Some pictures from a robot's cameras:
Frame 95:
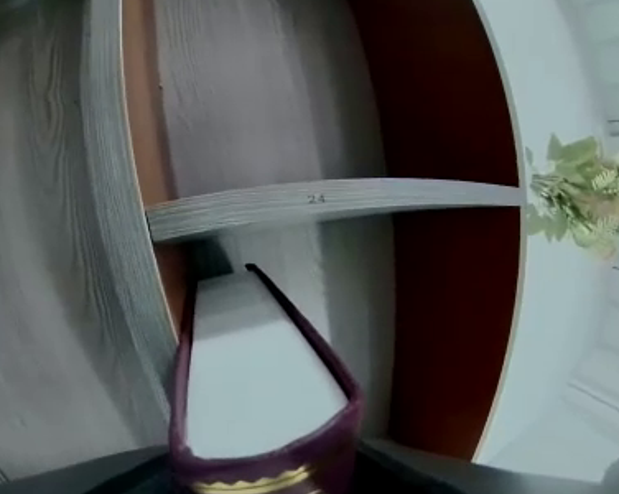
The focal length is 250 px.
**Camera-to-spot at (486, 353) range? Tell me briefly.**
That's 16.4 cm.

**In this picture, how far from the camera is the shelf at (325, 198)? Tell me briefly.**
The camera is 9.3 cm from the shelf at (325, 198).

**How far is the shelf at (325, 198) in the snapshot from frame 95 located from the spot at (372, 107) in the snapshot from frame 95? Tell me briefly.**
Somewhere around 20.9 cm.

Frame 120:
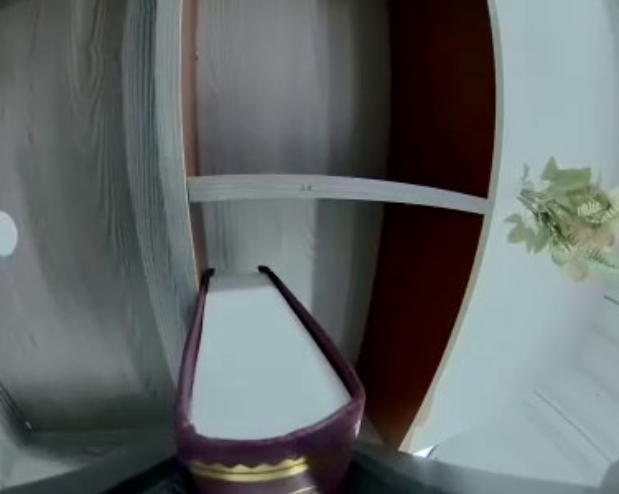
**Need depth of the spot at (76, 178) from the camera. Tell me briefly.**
Estimated at 18.0 cm.

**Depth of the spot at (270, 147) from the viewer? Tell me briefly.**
I'd say 24.2 cm.

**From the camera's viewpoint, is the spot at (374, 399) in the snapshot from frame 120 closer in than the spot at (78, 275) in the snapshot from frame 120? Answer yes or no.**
no

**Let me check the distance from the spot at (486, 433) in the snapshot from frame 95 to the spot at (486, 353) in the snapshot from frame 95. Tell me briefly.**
They're about 7.8 cm apart.

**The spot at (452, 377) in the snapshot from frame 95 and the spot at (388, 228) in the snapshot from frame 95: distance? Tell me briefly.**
My estimate is 15.3 cm.

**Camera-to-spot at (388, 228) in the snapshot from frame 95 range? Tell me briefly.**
Around 25.0 cm.

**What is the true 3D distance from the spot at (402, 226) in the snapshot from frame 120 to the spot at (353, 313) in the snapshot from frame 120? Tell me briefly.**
12.3 cm

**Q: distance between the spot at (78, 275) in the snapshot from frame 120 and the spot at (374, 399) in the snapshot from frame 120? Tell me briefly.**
Around 38.3 cm, point to point.

